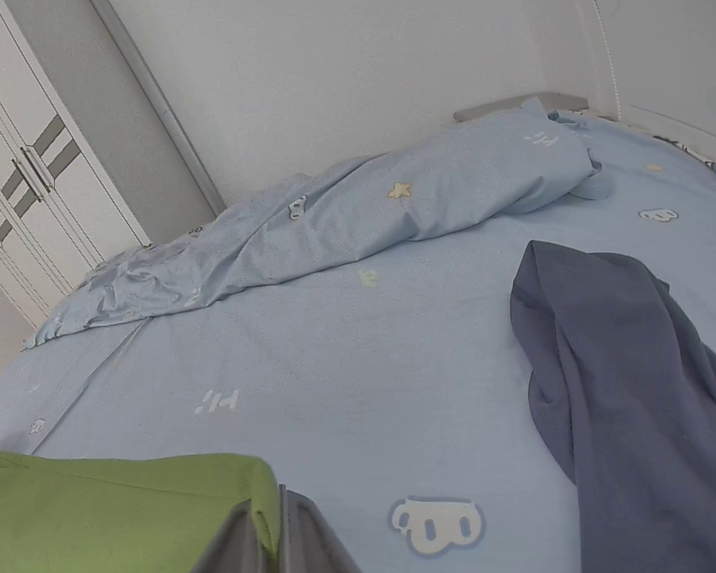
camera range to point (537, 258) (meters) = 0.250
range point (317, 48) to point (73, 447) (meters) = 1.479
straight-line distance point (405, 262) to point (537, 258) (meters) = 0.182
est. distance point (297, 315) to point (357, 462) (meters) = 0.212
